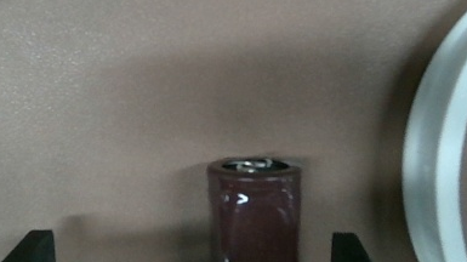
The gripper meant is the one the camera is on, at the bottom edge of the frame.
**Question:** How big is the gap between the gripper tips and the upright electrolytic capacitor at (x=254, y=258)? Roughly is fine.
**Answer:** 0.03 m

